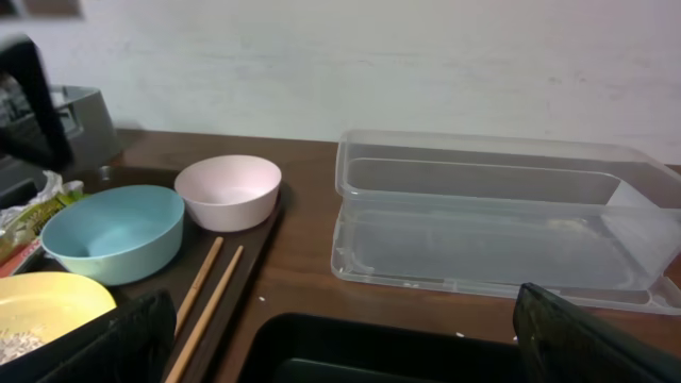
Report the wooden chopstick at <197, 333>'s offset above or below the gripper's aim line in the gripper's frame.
14.3 cm down
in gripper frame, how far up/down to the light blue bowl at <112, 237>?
12.7 cm down
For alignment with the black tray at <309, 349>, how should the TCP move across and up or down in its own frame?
2.2 cm left, 14.2 cm down
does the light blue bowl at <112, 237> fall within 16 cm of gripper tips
No
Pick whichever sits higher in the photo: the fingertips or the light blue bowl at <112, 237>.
The light blue bowl at <112, 237>
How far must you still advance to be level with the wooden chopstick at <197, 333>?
12.5 cm
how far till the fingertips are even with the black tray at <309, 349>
11.1 cm
